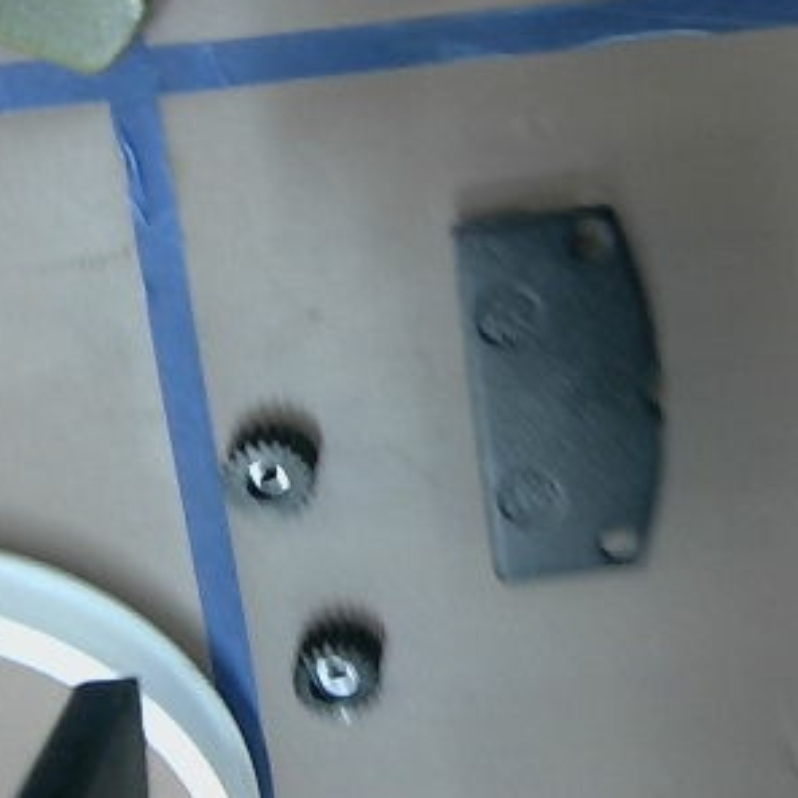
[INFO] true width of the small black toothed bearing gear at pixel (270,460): 0.8 inches.
